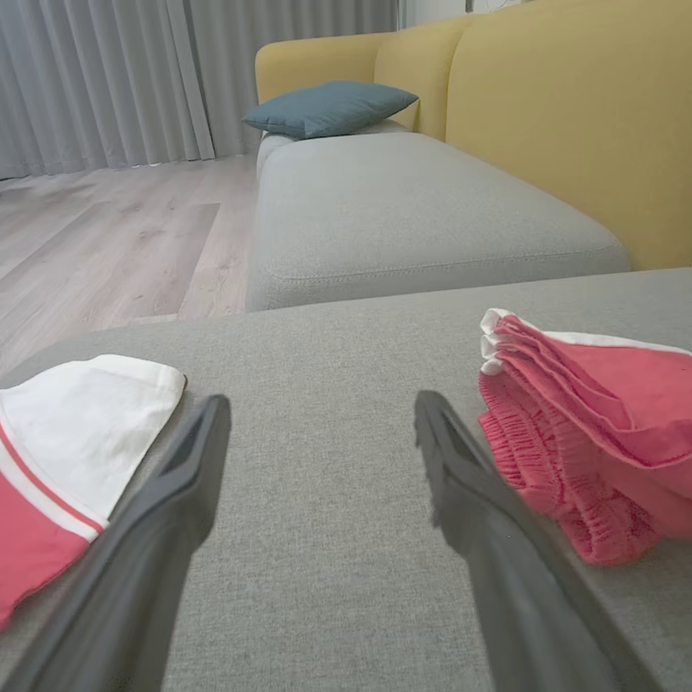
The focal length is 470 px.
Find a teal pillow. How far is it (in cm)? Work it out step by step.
Pixel: (331, 109)
Edge pixels: (258, 128), (403, 90)
Span in pixels = √((403 - 258)² + (128 - 90)²) = 150 px
Real span ≈ 54.7 cm
Depth = focal length × real span / span in pixels = 470 × 54.7 / 150 = 171.4 cm
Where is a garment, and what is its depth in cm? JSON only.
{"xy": [647, 450], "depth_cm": 17.0}
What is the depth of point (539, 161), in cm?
95.8
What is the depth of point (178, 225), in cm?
211.4
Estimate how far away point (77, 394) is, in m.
0.314
